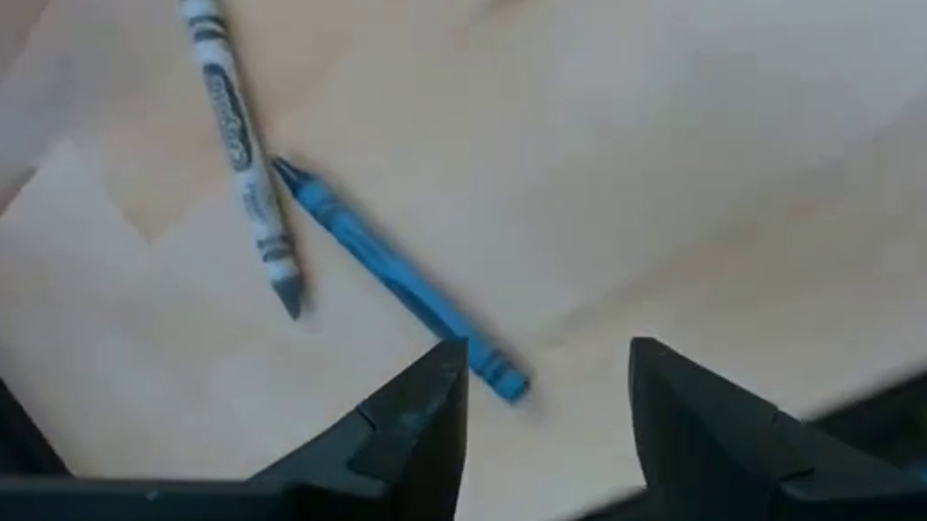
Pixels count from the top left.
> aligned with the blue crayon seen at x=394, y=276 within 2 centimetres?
No
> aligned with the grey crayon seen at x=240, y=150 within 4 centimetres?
No
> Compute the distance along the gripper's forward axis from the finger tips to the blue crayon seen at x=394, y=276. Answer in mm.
Approx. 50 millimetres
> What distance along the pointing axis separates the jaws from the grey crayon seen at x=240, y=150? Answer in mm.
Approx. 64 millimetres
